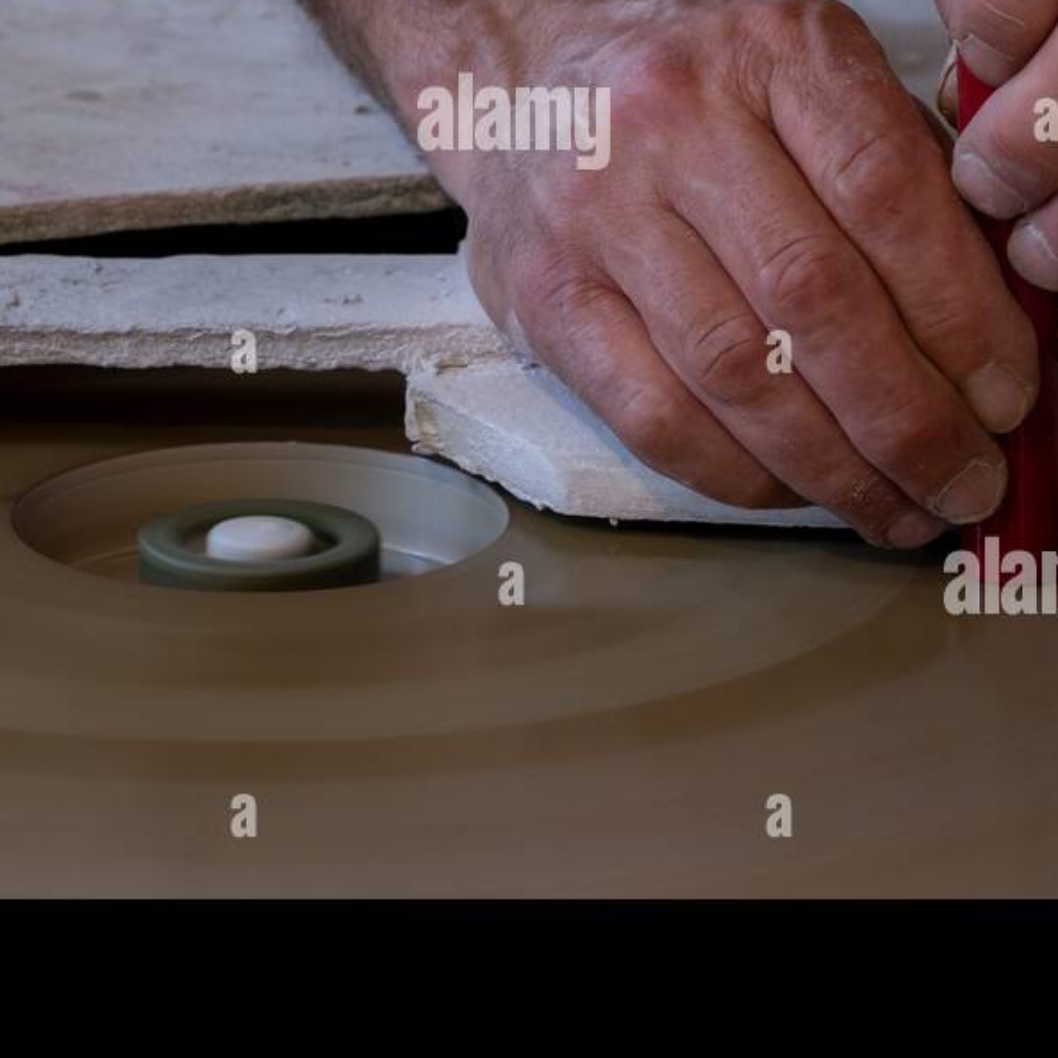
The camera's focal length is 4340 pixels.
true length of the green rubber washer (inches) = 2.2
